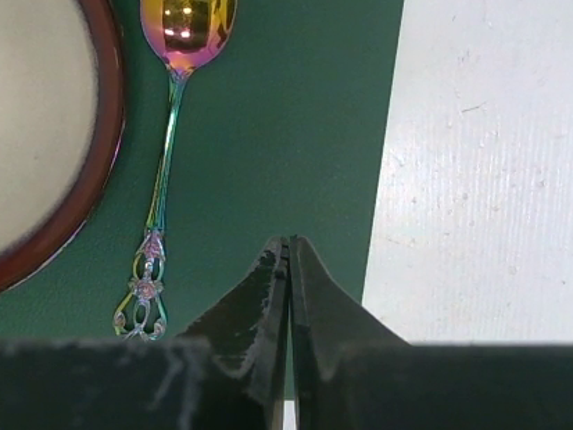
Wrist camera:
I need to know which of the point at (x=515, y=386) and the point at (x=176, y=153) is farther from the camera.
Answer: the point at (x=176, y=153)
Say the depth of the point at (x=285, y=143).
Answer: 263 millimetres
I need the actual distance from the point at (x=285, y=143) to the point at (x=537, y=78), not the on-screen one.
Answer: 137 millimetres
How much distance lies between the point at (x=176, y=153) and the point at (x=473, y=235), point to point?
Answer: 159 millimetres
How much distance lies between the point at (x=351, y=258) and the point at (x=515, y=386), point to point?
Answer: 247 millimetres
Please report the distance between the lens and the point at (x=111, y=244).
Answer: 263 millimetres
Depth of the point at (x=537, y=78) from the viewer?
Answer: 274 millimetres
